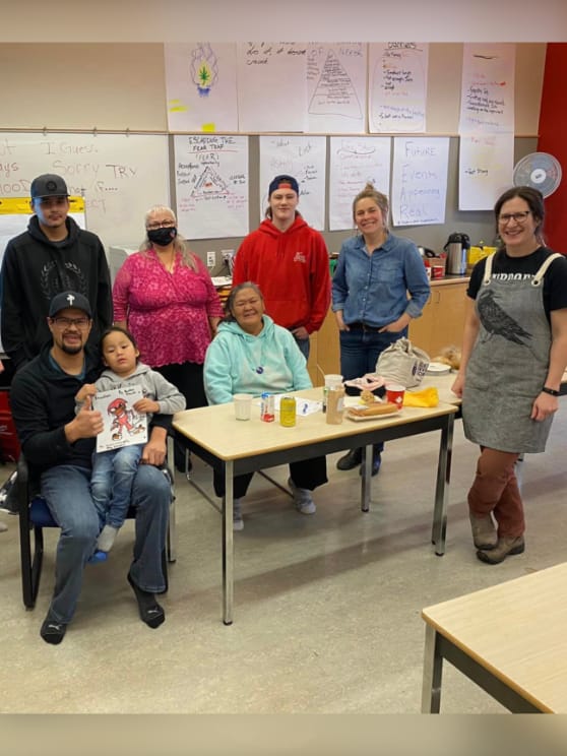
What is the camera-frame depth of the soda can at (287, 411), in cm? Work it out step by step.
Opposite edges: (287, 396), (287, 427)
True size parallel to the image plane ~ 12.5 cm
Size in pixels = 427 - 396 = 31 px
Focal length ~ 680 px
Distance = focal length * true size / size in pixels = 680 * 12.5 / 31 = 274.2 cm
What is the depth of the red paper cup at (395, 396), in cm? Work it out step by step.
Opposite edges: (398, 385), (398, 408)
True size parallel to the image plane ~ 10.0 cm
Size in pixels = 408 - 385 = 23 px
Distance = focal length * true size / size in pixels = 680 * 10.0 / 23 = 295.7 cm
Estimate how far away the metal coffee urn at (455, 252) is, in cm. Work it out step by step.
Opposite edges: (457, 232), (457, 276)
True size parallel to the image plane ~ 38.5 cm
Size in pixels = 276 - 232 = 44 px
Distance = focal length * true size / size in pixels = 680 * 38.5 / 44 = 595.0 cm
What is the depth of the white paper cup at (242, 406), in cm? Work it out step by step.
Opposite edges: (242, 394), (242, 421)
True size parallel to the image plane ~ 10.9 cm
Size in pixels = 421 - 394 = 27 px
Distance = focal length * true size / size in pixels = 680 * 10.9 / 27 = 274.5 cm
